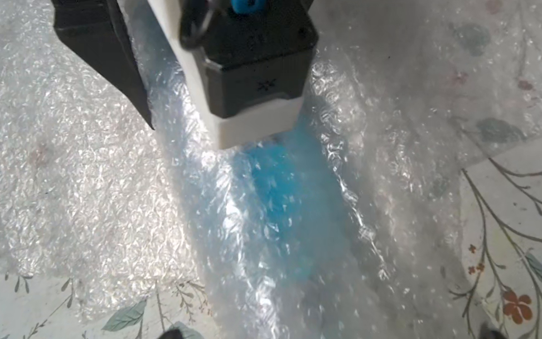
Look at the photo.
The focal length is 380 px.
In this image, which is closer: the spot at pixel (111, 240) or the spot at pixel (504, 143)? The spot at pixel (504, 143)
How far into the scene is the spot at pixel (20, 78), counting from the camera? Around 313 millimetres
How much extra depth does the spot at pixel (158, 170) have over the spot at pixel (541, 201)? Around 76 millimetres
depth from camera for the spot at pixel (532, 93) Around 198 millimetres
